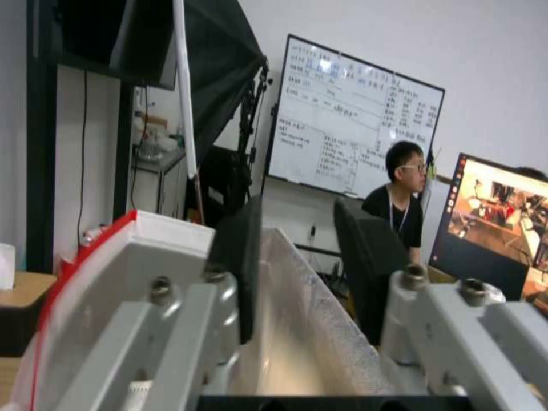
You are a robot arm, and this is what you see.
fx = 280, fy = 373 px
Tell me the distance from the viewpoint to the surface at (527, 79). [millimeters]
2368

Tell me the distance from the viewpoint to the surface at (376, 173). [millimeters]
2307

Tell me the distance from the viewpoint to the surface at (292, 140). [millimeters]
2185

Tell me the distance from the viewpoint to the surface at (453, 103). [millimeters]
2348

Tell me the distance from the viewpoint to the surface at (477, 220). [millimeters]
1132

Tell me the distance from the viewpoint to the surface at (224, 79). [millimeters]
1071

